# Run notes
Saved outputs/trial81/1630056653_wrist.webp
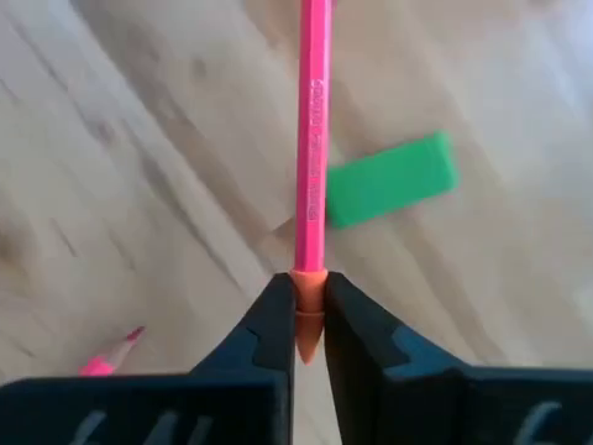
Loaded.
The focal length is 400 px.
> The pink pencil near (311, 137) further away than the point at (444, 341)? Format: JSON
{"result": false}
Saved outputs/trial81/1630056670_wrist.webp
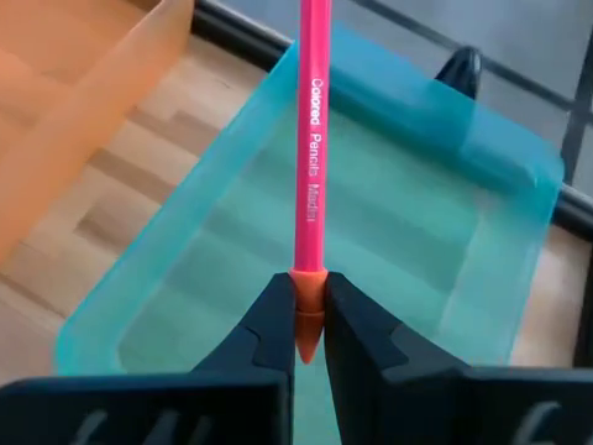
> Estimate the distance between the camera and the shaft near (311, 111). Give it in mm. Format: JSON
{"result_mm": 93}
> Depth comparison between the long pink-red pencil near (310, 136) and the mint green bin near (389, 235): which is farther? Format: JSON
{"result": "mint green bin"}
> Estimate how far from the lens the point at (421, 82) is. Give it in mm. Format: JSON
{"result_mm": 271}
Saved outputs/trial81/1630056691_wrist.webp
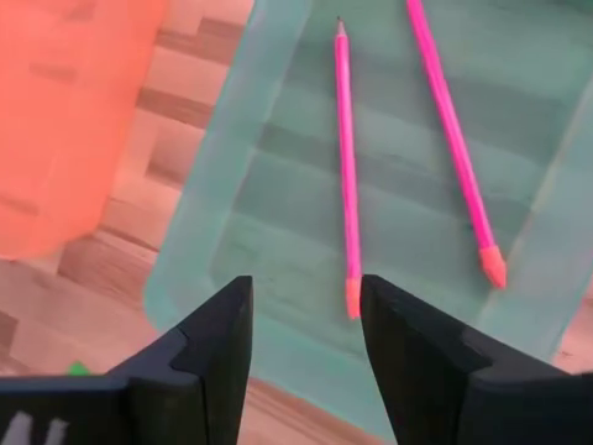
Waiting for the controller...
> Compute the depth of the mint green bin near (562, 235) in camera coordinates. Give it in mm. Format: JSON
{"result_mm": 240}
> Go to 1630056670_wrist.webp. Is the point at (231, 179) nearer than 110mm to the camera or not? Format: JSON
{"result": false}
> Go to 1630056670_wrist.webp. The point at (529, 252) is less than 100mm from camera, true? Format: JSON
{"result": false}
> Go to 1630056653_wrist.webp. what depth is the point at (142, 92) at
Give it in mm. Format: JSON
{"result_mm": 126}
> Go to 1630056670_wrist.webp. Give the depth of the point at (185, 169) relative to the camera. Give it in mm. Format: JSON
{"result_mm": 278}
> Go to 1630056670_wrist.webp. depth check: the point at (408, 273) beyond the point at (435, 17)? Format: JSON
{"result": false}
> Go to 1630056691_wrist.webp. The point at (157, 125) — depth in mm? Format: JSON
{"result_mm": 272}
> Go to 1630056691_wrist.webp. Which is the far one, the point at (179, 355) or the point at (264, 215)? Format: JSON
{"result": "point at (264, 215)"}
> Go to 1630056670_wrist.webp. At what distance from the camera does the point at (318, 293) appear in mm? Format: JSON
{"result_mm": 99}
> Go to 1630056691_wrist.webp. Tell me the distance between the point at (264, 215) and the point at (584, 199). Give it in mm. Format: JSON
{"result_mm": 189}
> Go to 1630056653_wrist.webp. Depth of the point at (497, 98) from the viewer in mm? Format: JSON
{"result_mm": 149}
